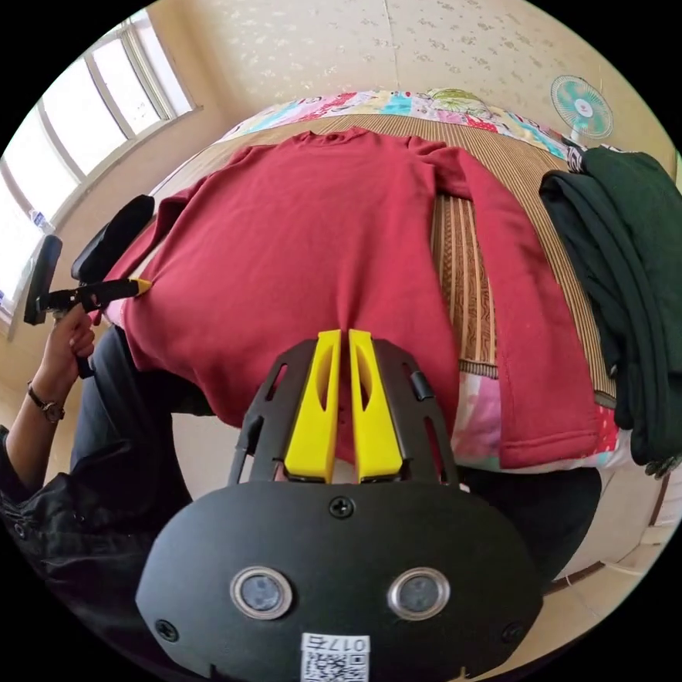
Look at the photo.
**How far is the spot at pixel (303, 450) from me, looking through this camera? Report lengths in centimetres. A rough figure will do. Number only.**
6

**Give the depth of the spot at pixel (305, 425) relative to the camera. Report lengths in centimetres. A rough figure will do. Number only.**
7

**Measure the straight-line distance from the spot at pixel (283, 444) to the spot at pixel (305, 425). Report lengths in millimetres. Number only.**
11

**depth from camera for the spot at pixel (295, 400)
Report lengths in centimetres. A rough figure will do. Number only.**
8

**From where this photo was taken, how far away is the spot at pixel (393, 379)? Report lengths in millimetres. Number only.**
90

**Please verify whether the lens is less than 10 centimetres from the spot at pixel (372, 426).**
yes

